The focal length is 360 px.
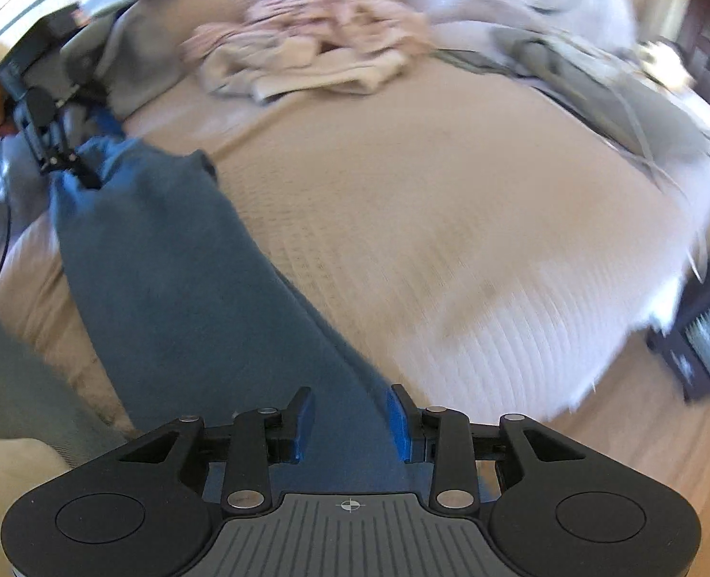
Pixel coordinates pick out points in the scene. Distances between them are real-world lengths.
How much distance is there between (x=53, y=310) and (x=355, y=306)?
254mm

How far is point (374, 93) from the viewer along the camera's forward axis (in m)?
0.358

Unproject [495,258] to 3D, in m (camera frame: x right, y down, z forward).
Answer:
(0.097, -0.022, 0.234)

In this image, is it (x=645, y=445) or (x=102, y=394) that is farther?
(x=645, y=445)

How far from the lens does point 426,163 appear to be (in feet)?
0.933

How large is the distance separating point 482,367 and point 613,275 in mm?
158

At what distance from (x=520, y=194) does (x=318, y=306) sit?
19.1cm

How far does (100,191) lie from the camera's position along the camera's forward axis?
0.821 feet

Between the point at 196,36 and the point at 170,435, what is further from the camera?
the point at 196,36

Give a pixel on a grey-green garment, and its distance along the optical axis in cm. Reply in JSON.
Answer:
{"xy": [614, 88], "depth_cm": 36.4}

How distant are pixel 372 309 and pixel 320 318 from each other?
1.25 inches

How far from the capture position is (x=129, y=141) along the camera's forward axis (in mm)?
281

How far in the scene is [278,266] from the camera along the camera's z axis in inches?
8.93

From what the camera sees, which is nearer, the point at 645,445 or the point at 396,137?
the point at 396,137

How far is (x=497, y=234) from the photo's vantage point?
24.4 cm

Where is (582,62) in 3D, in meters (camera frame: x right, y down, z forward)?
(0.354, -0.362, 0.392)

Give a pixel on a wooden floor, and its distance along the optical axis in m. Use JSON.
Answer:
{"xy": [614, 433], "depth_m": 0.550}

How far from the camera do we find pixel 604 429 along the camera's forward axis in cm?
55.5

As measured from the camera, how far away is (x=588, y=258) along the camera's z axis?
24.2 centimetres
